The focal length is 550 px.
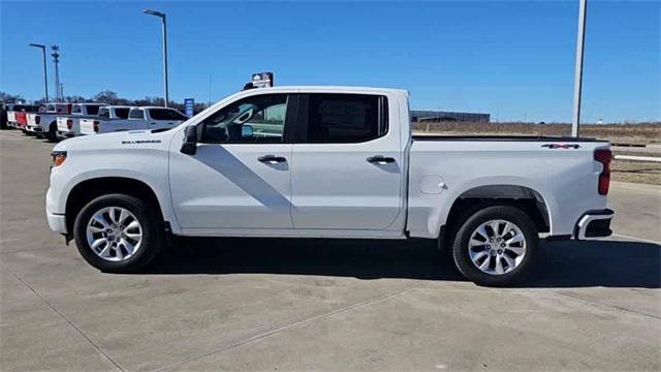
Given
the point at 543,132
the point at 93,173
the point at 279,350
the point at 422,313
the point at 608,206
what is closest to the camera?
the point at 279,350

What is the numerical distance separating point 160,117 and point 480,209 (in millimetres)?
20078

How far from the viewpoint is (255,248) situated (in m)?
6.79

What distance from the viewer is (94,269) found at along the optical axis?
579 cm

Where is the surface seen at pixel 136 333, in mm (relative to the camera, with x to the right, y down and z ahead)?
(-1470, 1117, 4145)

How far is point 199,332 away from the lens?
4184 millimetres

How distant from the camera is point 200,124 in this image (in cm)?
549

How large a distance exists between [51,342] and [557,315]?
158 inches

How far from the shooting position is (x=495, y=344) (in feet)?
13.2

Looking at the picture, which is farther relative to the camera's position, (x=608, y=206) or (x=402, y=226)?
(x=608, y=206)

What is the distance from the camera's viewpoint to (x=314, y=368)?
3623 millimetres

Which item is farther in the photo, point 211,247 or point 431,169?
point 211,247

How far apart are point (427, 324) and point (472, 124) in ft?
247

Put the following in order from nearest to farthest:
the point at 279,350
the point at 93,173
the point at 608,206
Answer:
1. the point at 279,350
2. the point at 93,173
3. the point at 608,206

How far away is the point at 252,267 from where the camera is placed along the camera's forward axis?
19.6 feet

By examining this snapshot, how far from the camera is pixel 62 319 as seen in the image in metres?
4.41

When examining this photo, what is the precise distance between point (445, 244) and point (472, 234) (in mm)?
326

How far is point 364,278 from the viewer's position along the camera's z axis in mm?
5586

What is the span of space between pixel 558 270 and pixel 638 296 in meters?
0.94

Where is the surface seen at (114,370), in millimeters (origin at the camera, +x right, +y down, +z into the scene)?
(-1412, 1203, 3562)

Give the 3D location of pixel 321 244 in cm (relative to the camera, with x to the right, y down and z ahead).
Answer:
(-11, 75, 702)

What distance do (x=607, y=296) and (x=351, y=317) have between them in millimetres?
2549

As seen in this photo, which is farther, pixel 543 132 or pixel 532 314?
pixel 543 132
